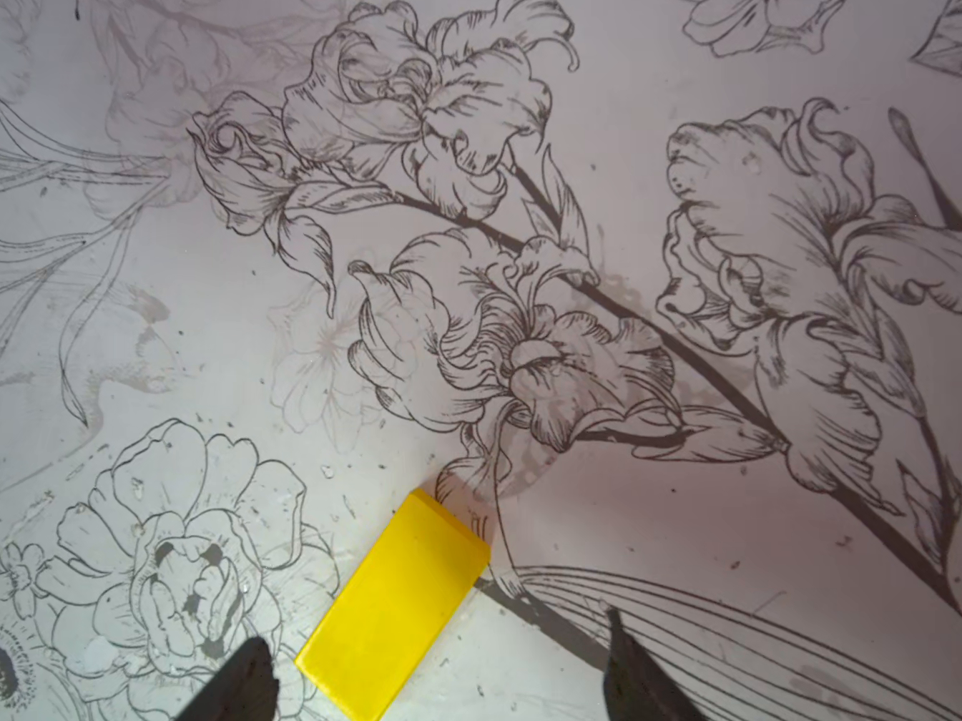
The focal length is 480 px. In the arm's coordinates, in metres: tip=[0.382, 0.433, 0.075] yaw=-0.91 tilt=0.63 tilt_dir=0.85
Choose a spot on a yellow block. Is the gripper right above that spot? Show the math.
Yellow block: at (393, 609)
Where the gripper would land: (460, 604)
Offset right in the picture: about -0.020 m
Offset up in the picture: about -0.002 m
Picture right, in the arm's axes = (cos(yaw), sin(yaw)) = (cos(-0.91), sin(-0.91)) = (0.614, -0.790)
Picture up, in the arm's axes = (-sin(yaw), cos(yaw)) = (0.790, 0.614)
Move = offset right * picture right + offset up * picture up = -0.020 * (0.614, -0.790) + (-0.002) * (0.790, 0.614) = (-0.014, 0.015) m
Goal = tip + move = (0.382, 0.433) + (-0.014, 0.015) = (0.368, 0.448) m
Distance to move = sqrt((-0.014)^2 + 0.015^2) = 0.021 m
Lined up (within 0.02 m)? 0.021 >= 0.02, so no
